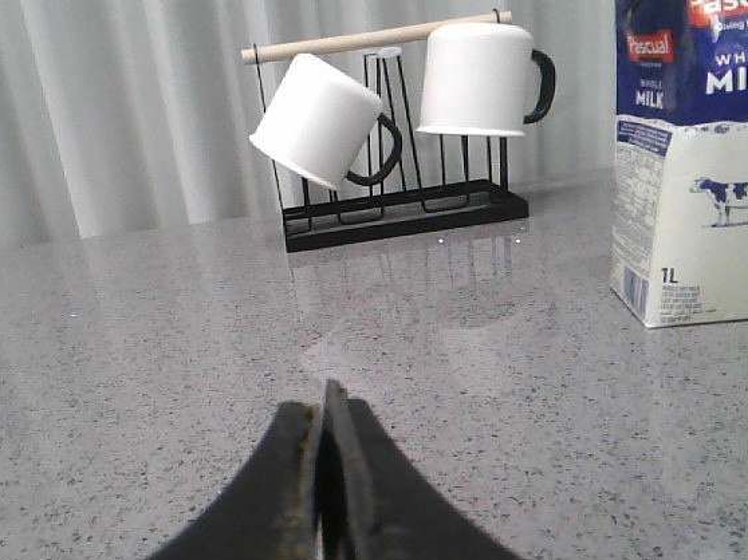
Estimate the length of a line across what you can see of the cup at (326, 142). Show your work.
Actual size ≈ 8.6 cm
Opposite edges: (307, 177), (360, 84)
Size in the image = √((360 − 307)² + (177 − 84)²) = 107 px
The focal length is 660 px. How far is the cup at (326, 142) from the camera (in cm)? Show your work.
Depth = focal length × actual size ÷ size in the image = 660 × 8.6 ÷ 107 = 53.0 cm
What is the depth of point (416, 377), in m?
0.347
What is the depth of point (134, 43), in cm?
73.1
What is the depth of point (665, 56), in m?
0.332
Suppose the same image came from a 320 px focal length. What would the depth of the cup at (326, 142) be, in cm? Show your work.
Depth = focal length × actual size ÷ size in the image = 320 × 8.6 ÷ 107 = 25.7 cm
